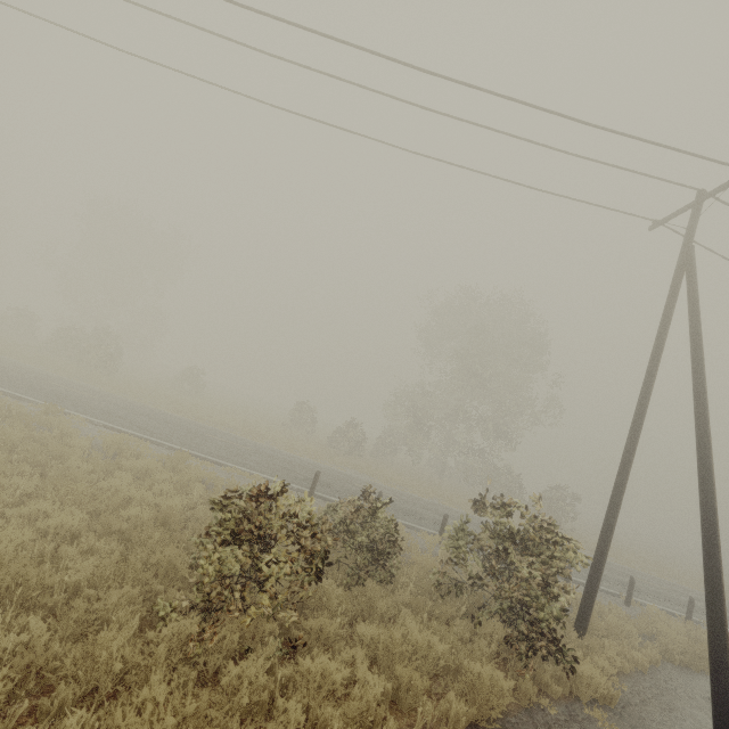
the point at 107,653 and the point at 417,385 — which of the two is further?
the point at 417,385

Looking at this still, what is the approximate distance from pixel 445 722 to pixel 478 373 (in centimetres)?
2732

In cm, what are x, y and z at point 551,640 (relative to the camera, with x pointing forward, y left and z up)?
(641, -330, -486)

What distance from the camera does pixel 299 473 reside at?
15797mm

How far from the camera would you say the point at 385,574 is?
7.84 metres

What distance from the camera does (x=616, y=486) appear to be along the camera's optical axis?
934 cm

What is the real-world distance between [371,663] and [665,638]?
11.3 m

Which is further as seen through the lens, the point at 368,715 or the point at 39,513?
the point at 39,513

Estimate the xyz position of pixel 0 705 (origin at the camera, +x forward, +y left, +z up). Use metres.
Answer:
(3.03, 3.03, -2.84)

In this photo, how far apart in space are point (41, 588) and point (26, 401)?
1185 centimetres

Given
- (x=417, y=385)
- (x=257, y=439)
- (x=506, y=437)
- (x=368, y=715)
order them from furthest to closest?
(x=417, y=385) → (x=506, y=437) → (x=257, y=439) → (x=368, y=715)

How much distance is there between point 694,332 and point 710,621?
601 cm

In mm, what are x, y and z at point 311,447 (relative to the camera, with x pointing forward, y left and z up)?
(23734, 3449, -5377)

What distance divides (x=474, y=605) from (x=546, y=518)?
2.76 metres

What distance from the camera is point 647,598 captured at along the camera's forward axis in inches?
603

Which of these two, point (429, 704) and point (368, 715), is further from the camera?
point (429, 704)

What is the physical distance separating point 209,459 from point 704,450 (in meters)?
14.1

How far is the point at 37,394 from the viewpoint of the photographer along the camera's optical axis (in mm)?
13852

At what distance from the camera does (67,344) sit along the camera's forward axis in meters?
27.6

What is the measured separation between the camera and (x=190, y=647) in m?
4.20

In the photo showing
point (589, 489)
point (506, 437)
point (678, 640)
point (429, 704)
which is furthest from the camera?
point (589, 489)

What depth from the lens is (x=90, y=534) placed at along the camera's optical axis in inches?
228
